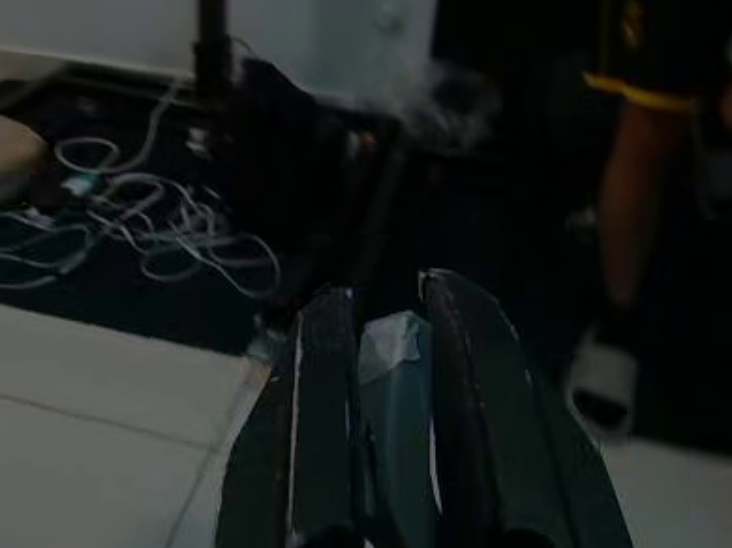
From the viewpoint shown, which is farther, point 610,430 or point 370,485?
point 610,430

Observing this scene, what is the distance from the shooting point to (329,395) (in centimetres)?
8.0

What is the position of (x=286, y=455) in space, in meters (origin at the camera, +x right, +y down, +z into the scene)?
(-0.008, 0.017, 0.074)

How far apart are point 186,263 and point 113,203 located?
25.5cm

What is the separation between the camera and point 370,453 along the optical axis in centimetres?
8.2

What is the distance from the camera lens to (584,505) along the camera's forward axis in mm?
73

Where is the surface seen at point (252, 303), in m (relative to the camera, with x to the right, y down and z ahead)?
(-0.201, 0.049, 1.338)

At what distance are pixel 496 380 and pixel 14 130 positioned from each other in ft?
1.198

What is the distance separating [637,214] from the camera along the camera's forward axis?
44.81 inches

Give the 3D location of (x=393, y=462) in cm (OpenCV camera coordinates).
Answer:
(0.3, 1.9, 8.1)

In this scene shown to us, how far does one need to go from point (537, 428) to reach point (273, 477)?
26 millimetres

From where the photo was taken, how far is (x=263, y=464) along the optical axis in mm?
75

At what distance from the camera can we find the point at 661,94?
100.0 centimetres

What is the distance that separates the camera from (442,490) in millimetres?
82

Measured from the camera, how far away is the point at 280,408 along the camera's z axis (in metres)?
0.080

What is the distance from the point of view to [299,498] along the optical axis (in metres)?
0.069

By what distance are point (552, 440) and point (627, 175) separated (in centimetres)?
110.0

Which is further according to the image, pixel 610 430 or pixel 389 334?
pixel 610 430

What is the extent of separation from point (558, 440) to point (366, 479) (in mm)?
19

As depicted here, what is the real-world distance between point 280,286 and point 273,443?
120.0 cm

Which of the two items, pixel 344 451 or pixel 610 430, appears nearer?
pixel 344 451
